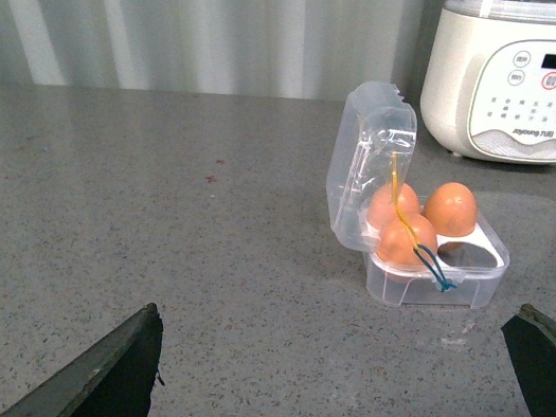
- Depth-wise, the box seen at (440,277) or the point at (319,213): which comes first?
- The box seen at (440,277)
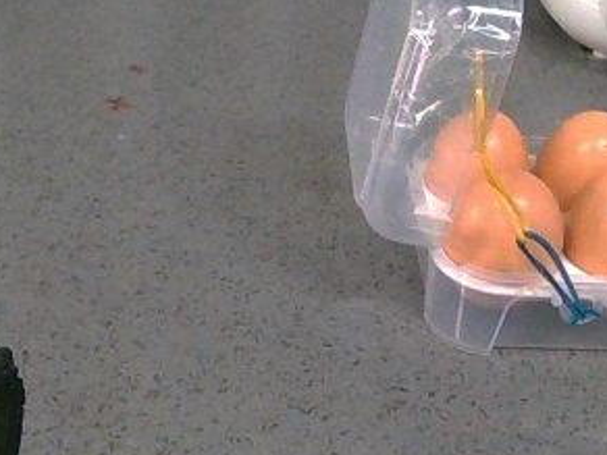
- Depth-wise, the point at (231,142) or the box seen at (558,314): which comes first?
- The box seen at (558,314)
